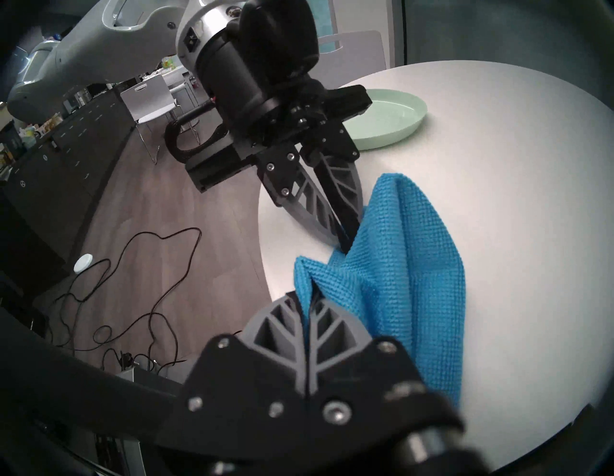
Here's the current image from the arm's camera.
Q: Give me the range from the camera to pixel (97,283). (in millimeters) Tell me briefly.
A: Along the camera's viewing axis, pixel (97,283) is 1312 mm out.
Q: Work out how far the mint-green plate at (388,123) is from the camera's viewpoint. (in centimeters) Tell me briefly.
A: The mint-green plate at (388,123) has a depth from the camera of 31.1 cm.
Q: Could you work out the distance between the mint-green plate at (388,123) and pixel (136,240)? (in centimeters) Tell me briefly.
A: Going straight from the mint-green plate at (388,123) to pixel (136,240) covers 179.4 cm.
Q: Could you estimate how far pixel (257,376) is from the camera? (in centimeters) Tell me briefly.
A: Pixel (257,376) is at a depth of 6.1 cm.
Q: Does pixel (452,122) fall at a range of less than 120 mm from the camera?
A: no
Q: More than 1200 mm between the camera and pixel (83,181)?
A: yes
